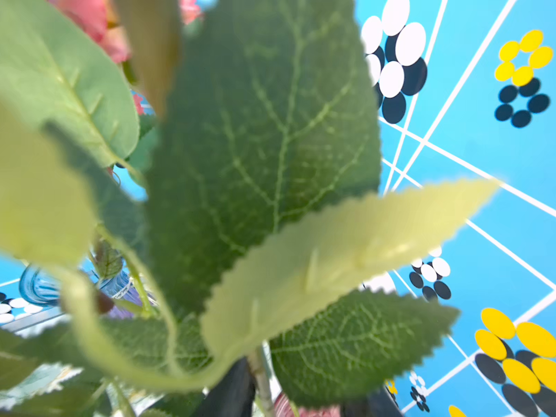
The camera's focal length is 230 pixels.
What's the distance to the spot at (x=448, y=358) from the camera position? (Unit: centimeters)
The camera is 29 cm from the spot at (x=448, y=358).

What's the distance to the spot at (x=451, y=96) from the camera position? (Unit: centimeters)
The camera is 21 cm from the spot at (x=451, y=96).

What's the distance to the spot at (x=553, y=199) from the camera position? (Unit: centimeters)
The camera is 17 cm from the spot at (x=553, y=199).

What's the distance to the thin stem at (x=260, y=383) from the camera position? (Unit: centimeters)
The camera is 8 cm from the thin stem at (x=260, y=383).

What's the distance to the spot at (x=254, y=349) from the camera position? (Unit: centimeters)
The camera is 7 cm from the spot at (x=254, y=349).

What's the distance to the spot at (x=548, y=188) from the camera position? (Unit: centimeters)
The camera is 17 cm from the spot at (x=548, y=188).

